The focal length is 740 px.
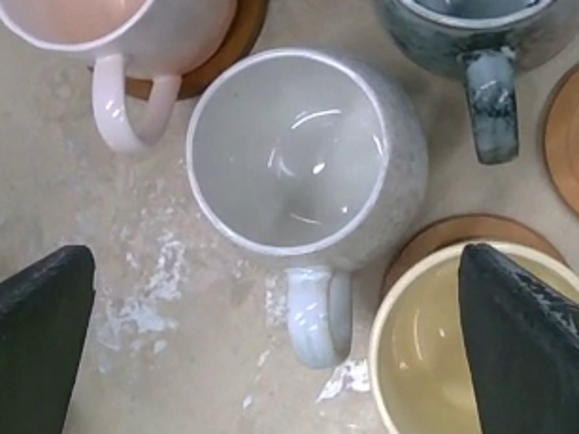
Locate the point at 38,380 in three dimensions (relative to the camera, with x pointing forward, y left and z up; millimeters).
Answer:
(122, 40, -26)

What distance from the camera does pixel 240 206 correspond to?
0.981 ft

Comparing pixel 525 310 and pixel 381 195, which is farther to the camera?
pixel 381 195

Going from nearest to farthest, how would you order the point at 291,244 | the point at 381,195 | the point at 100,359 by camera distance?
the point at 381,195 < the point at 291,244 < the point at 100,359

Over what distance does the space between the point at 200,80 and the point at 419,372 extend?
17.5 cm

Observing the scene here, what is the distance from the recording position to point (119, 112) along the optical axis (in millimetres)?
295

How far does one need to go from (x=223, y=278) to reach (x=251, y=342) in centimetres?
3.4

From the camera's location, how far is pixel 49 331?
0.126 metres

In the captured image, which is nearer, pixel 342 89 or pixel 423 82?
pixel 342 89

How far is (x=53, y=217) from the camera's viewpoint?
1.313 feet

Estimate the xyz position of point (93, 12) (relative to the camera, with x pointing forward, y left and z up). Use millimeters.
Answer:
(350, 95, 99)

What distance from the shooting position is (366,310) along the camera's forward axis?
1.155 feet

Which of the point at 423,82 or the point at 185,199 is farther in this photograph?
the point at 185,199

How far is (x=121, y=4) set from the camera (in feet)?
1.214

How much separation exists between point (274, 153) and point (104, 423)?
0.166m

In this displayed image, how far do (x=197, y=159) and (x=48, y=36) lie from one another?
8.8 cm

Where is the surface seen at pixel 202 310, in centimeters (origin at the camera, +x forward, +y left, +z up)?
(37.6, 4.3, -4.6)

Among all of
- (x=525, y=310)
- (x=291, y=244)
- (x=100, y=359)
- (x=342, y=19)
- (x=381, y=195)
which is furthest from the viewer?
(x=100, y=359)

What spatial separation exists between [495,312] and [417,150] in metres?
0.175

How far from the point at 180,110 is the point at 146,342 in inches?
4.72

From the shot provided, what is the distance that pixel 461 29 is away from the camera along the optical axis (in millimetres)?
253

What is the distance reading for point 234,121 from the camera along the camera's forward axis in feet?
0.980

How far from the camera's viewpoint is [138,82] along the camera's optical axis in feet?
1.221
